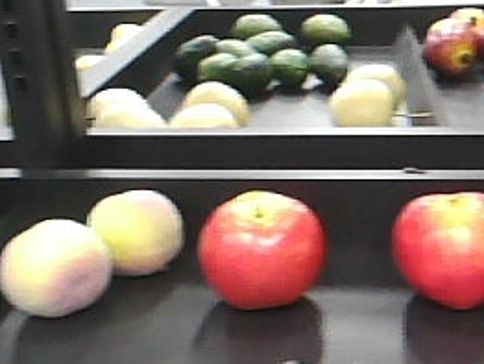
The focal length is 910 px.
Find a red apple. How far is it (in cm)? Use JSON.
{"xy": [457, 241], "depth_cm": 69.7}
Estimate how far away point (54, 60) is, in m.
0.871
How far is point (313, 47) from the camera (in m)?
1.543
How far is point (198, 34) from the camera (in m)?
1.606
